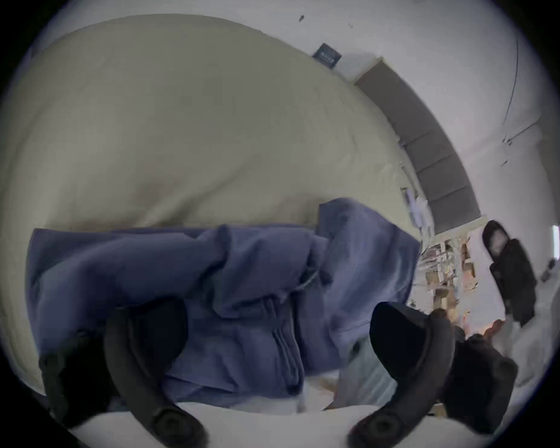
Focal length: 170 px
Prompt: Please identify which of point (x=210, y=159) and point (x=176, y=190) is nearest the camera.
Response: point (x=176, y=190)

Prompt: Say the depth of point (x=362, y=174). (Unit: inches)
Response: 12.6 inches

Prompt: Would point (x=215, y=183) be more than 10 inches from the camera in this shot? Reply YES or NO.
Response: NO

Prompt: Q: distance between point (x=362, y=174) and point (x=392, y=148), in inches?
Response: 18.4 inches

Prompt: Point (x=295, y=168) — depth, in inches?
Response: 7.9 inches

